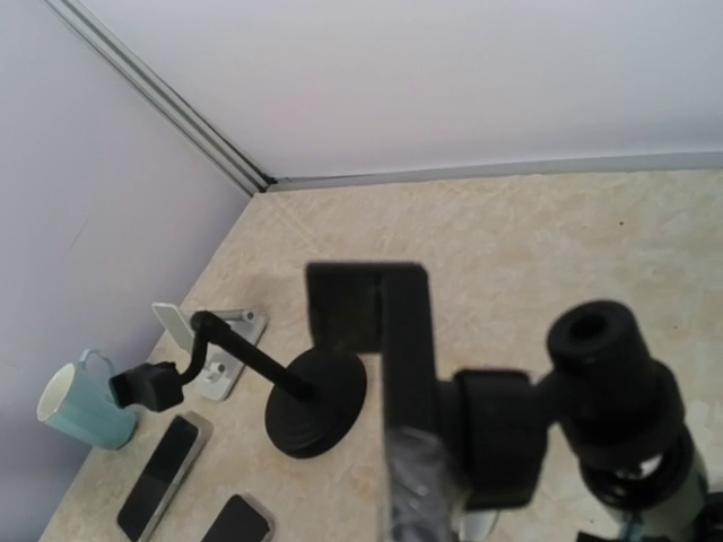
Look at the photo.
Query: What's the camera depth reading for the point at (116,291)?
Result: Approx. 32 inches.
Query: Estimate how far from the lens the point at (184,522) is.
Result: Approx. 22 inches.
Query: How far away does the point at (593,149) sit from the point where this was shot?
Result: Approx. 20 inches.
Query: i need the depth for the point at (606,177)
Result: Approx. 19 inches.
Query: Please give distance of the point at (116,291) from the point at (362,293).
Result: Approx. 31 inches.
